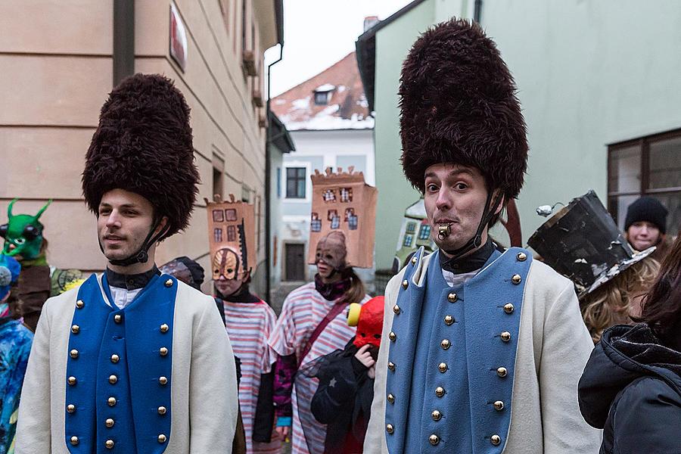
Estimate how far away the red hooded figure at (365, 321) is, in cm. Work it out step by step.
Opposite edges: (378, 295), (378, 347)
Physical size ~ 23.6 cm
Size in the image = 347 - 295 = 52 px
Focal length ~ 650 px
Depth = focal length * physical size / size in the image = 650 * 23.6 / 52 = 295.0 cm
